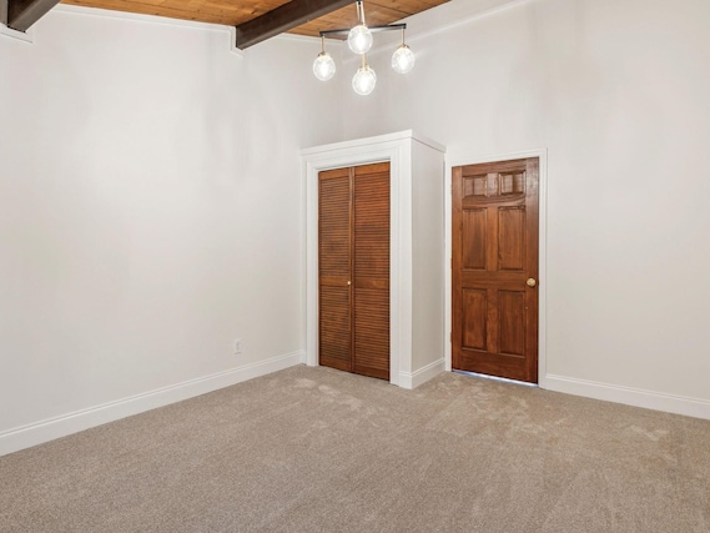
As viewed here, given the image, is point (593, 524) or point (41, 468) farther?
point (41, 468)

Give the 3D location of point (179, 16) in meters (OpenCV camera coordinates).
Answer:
(-1.38, -1.96, 3.45)

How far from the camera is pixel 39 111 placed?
2.78 m

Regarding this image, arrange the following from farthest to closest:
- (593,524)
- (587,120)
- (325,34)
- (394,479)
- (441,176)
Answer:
1. (441,176)
2. (587,120)
3. (325,34)
4. (394,479)
5. (593,524)

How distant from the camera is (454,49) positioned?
4.31m

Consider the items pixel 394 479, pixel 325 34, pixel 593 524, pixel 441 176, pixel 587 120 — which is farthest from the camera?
pixel 441 176

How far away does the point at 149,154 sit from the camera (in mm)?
3349

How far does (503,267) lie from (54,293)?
3541mm

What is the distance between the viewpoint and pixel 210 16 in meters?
3.58

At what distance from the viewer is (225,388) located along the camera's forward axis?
152 inches

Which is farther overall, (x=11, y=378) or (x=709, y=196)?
(x=709, y=196)

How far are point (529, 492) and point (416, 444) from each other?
0.73 meters

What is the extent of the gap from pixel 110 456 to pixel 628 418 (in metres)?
3.47

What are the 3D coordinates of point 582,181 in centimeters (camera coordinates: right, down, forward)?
(186, -69, 365)

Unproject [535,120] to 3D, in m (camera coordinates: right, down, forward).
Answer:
(1.57, -1.27, 3.87)

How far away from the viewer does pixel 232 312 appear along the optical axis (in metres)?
3.98

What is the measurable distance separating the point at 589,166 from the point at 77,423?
14.0 feet

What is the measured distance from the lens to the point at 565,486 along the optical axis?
2307 mm

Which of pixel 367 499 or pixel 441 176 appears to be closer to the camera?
pixel 367 499

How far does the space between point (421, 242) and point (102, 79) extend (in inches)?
109

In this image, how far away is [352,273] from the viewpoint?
171 inches

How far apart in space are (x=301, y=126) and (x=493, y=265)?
2.41 metres

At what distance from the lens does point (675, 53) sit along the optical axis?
326cm
